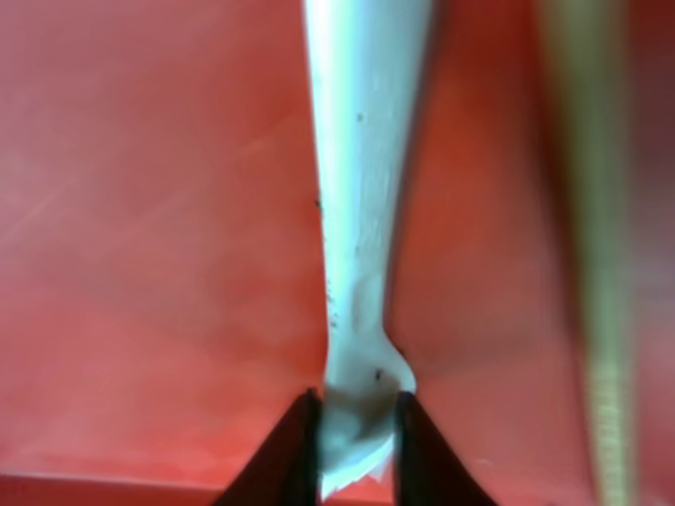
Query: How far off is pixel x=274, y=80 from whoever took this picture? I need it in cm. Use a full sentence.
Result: In camera coordinates, pixel x=274, y=80 has a depth of 7.0 cm.
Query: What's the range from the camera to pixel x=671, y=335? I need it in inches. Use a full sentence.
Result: The z-distance from the camera to pixel x=671, y=335 is 3.9 in.
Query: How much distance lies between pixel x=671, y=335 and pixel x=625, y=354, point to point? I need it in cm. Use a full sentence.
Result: distance from pixel x=671, y=335 to pixel x=625, y=354 is roughly 1.1 cm
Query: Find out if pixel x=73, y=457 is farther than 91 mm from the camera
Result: yes
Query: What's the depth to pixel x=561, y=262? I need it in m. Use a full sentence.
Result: Pixel x=561, y=262 is at a depth of 0.088 m.
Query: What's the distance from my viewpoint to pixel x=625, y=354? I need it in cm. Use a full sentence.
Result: Looking through the camera, pixel x=625, y=354 is about 10.3 cm away.
